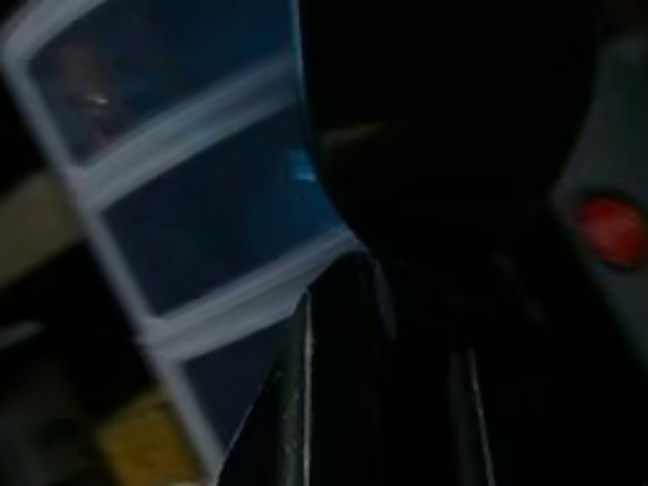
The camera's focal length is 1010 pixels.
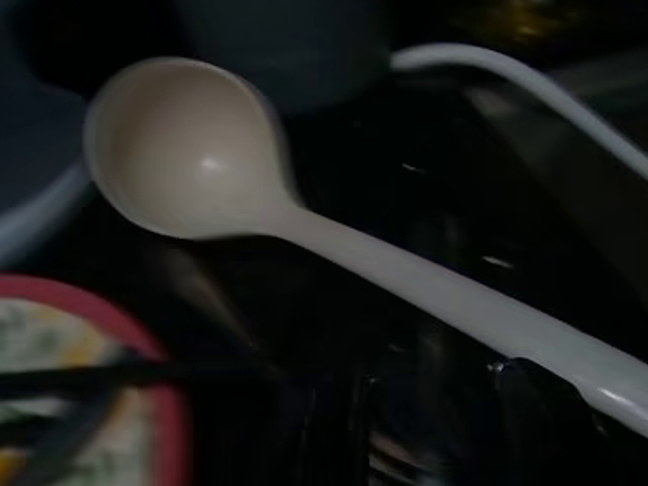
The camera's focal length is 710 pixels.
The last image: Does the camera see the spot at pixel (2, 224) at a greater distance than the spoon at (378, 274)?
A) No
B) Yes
B)
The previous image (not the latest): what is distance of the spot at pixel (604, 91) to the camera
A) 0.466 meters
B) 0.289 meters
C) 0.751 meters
A)
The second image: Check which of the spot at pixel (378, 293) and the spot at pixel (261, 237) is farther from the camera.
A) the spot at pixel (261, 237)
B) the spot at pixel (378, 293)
A)
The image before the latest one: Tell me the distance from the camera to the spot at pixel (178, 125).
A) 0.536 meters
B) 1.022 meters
A)
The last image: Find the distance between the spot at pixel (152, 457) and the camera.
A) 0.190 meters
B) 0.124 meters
A)
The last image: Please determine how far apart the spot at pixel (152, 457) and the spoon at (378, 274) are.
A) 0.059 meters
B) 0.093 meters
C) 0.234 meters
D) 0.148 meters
B)
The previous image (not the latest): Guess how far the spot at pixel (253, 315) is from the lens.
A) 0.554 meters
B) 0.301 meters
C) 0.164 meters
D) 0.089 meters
A)
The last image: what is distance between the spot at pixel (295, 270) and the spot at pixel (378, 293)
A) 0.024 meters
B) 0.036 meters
B)
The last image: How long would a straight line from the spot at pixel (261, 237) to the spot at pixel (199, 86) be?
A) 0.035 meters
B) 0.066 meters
B)
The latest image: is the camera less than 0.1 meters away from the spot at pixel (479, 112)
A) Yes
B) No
B)
